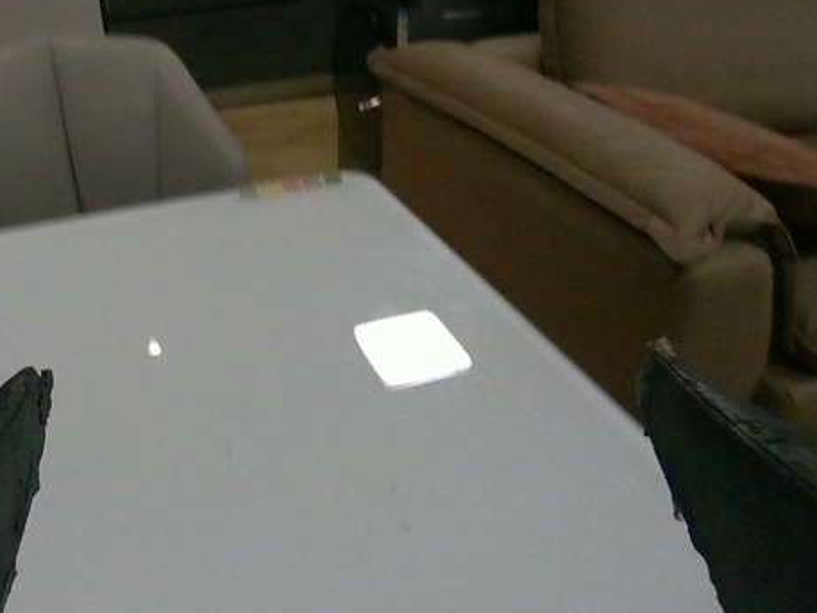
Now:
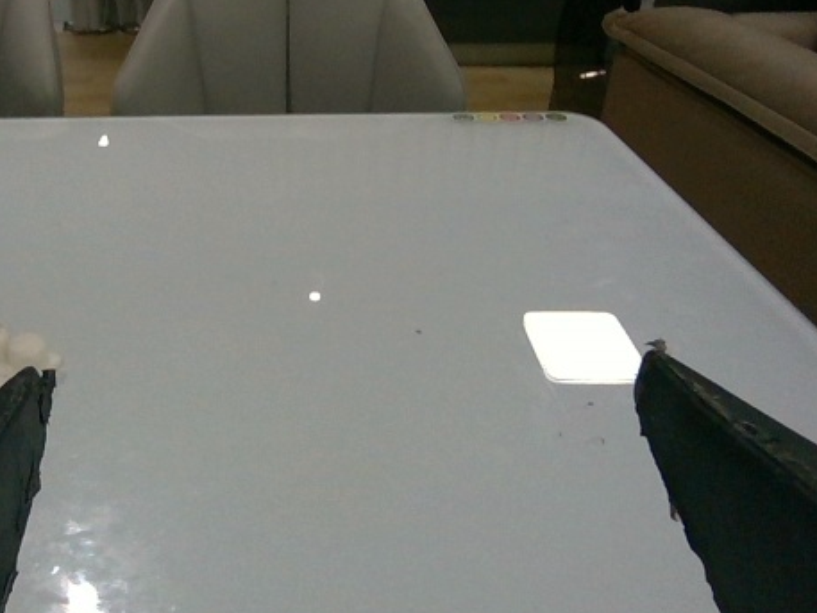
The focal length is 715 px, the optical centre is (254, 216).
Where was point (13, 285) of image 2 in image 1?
out of view
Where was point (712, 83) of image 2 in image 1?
[464, 110]
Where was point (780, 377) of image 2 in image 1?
[545, 421]
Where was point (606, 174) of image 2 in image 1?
[383, 234]
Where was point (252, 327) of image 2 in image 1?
[60, 484]
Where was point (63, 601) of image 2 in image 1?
out of view
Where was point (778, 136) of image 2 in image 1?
[522, 154]
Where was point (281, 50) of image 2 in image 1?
[60, 147]
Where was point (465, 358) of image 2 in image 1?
[276, 469]
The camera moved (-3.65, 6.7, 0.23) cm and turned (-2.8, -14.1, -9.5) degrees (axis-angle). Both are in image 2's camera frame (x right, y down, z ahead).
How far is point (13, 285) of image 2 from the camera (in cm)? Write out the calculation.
Match in image 1: out of view, so can't triangulate
Estimated depth ≈ 58.0 cm
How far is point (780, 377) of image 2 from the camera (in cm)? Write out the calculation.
Match in image 1: (545, 421)
Lens distortion: small
With the camera's turn undone = (545, 421) rotated by (2.8, 14.1, 9.5) degrees = (728, 475)
Shift in y = 475 − 377 = 98 px
Pixels from centre = 475 − 216 = 259 px
Depth = (focal length × move down − pixels from centre × move ahead) ÷ shift = (715 × 6.7 − 259 × 0.23) ÷ 98 = (4790.5 − 59.57) ÷ 98 = 4730.93 ÷ 98 = 48.3 cm
